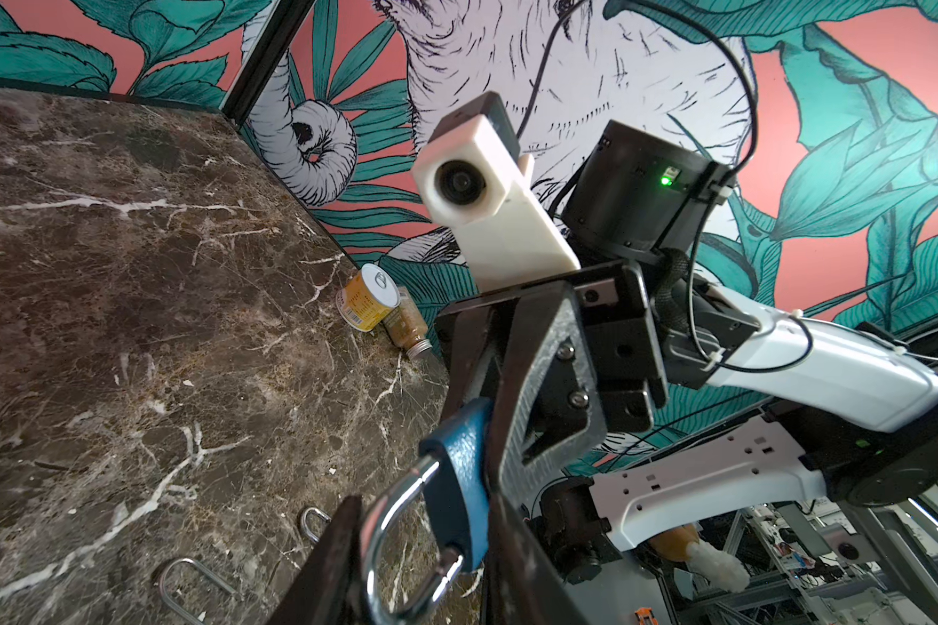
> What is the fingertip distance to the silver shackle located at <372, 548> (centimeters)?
2.1 centimeters.
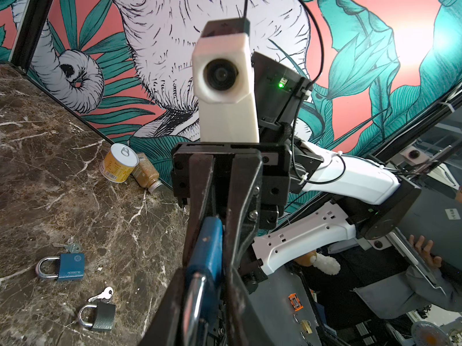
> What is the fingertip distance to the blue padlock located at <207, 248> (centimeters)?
1.5 centimeters.
